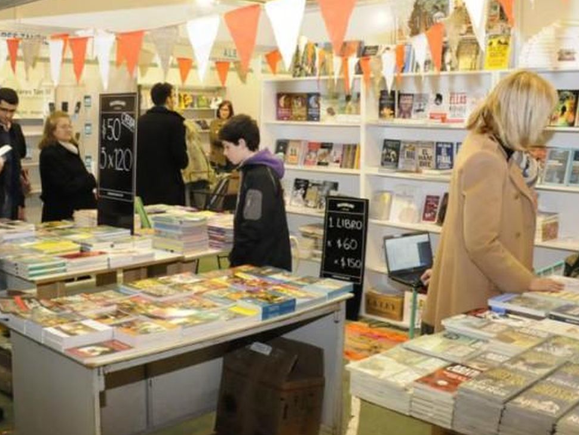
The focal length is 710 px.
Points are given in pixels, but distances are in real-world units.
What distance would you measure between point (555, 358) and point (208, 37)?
2362 mm

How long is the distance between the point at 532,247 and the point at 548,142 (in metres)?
2.45

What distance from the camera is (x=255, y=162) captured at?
3.48 m

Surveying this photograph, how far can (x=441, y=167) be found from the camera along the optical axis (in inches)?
211

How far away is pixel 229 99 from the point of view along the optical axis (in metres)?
13.1

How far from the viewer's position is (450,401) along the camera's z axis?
1698 millimetres

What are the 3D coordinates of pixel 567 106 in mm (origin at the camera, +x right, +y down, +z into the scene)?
(1815, -725, 4738)

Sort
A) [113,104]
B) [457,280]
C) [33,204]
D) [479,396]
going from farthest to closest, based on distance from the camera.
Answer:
[33,204] > [113,104] > [457,280] > [479,396]

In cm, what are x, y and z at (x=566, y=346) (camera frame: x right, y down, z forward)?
(77, 36, 205)

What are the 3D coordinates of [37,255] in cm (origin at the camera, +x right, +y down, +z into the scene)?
(-131, 20, 362)

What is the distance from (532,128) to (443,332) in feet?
2.72

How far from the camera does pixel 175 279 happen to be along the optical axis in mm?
3225

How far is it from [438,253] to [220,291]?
915 millimetres

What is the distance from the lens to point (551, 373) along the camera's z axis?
183 centimetres

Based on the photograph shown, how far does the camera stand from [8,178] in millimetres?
5065

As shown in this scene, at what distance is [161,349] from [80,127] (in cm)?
604

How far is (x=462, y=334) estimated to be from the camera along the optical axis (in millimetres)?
2171

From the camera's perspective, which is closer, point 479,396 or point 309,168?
point 479,396

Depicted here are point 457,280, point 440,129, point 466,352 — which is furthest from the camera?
point 440,129

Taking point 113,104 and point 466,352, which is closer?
point 466,352

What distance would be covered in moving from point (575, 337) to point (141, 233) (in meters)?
2.96

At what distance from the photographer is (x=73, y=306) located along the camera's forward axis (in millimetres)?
2786
